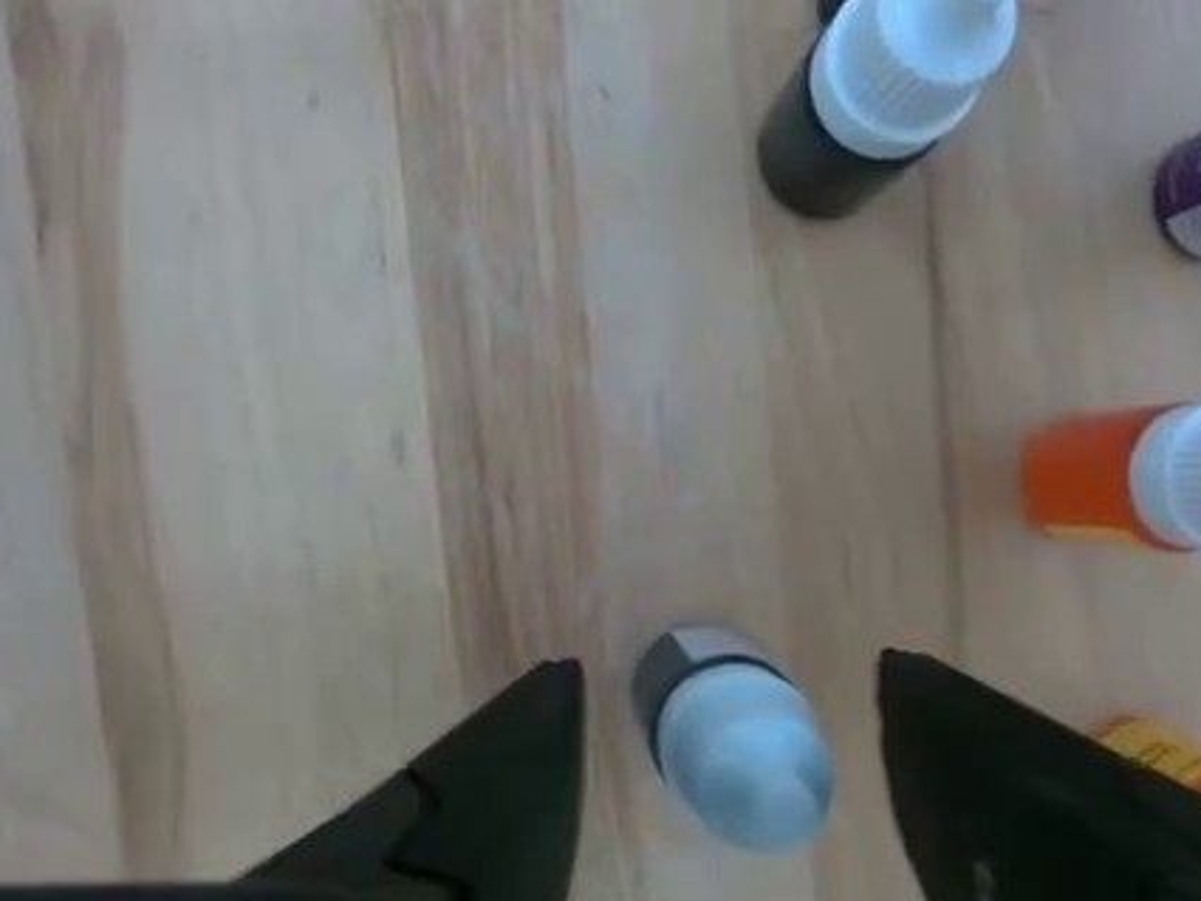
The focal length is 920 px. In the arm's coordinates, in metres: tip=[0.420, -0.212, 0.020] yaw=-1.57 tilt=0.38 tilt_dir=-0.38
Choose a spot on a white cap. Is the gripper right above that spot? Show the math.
White cap: pixel (905, 60)
Where the gripper would land: (724, 676)
Gap right in the image: about 0.011 m
Gap up in the image: about 0.061 m
Image right, in the arm's axes = (cos(yaw), sin(yaw)) = (cos(-1.57), sin(-1.57)) = (0.001, -1.000)
Image up, in the arm's axes = (-sin(yaw), cos(yaw)) = (1.000, 0.001)
Move = gap right * image right + gap up * image up = 0.011 * (0.001, -1.000) + 0.061 * (1.000, 0.001) = (0.061, -0.011) m
New position = tip + move = (0.420, -0.212) + (0.061, -0.011) = (0.481, -0.223) m
Distance to move = sqrt(0.061^2 + (-0.011)^2) = 0.062 m
Lined up (within 0.02 m)? 0.062 >= 0.02, so no
